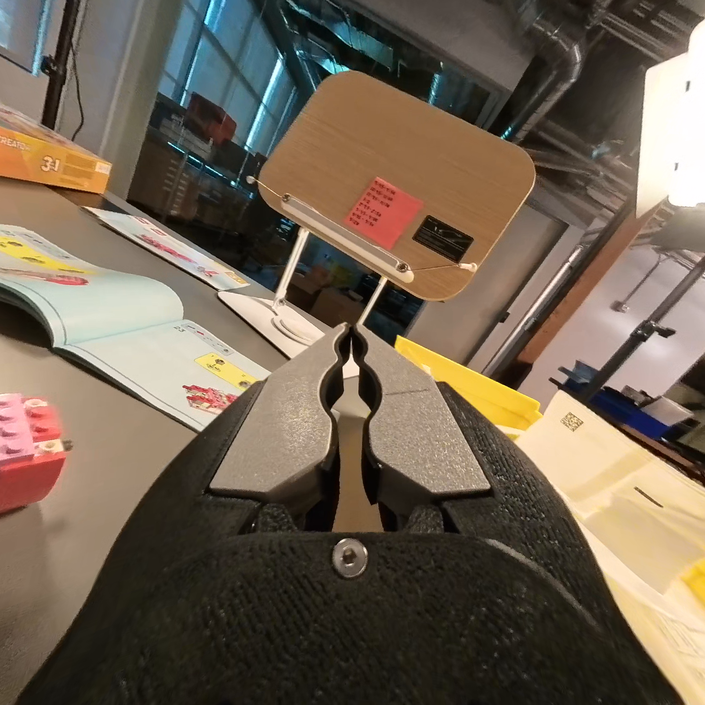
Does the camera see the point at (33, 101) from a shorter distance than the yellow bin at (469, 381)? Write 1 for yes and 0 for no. 0
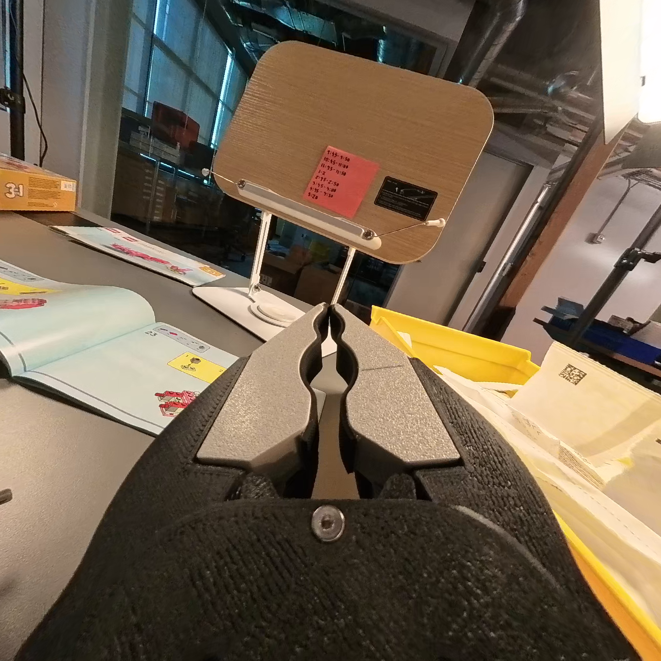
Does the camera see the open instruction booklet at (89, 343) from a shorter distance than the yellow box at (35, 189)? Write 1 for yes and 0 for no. 1
